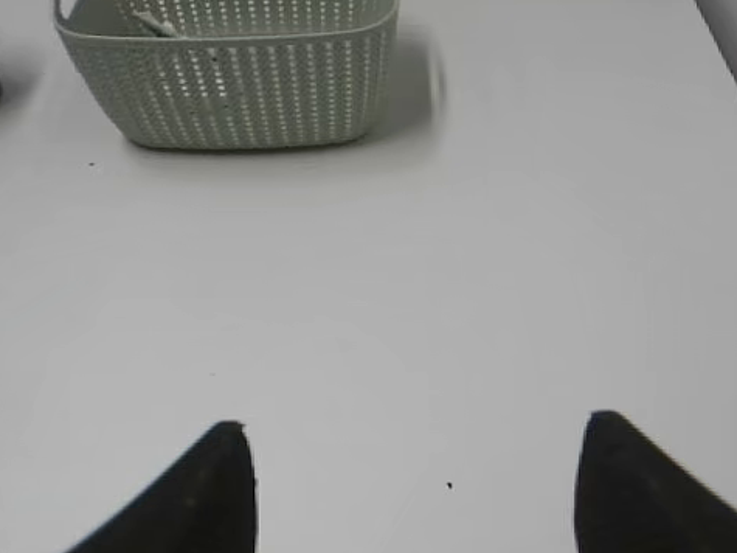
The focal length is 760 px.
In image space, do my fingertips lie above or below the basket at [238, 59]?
below
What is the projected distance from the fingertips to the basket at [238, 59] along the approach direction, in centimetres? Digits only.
35.9
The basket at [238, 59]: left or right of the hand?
left
